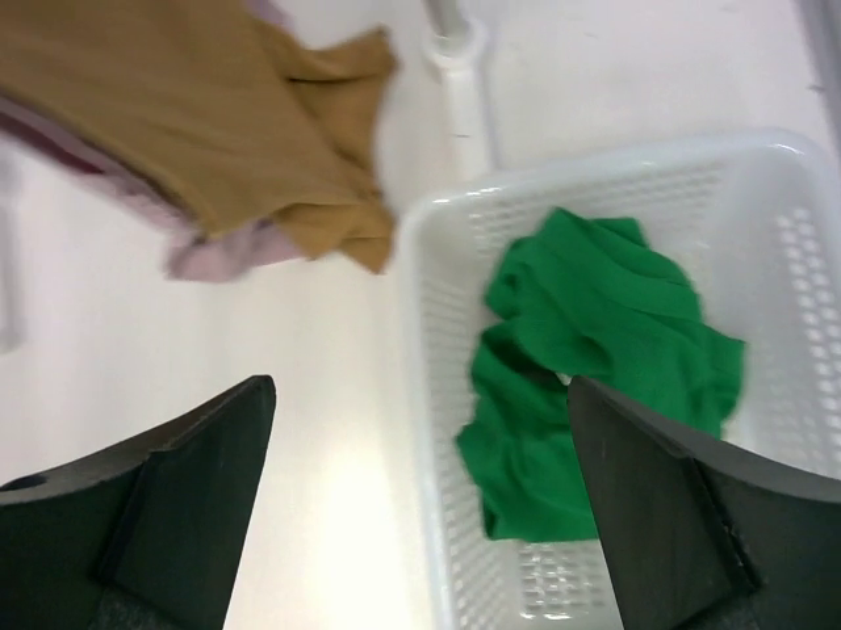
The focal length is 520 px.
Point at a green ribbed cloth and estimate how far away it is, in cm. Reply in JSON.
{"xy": [588, 302], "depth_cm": 33.3}
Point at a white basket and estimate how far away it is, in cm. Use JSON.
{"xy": [743, 206], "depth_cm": 34.7}
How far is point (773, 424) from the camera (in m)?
0.36
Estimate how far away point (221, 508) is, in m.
0.11
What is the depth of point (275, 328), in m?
0.47
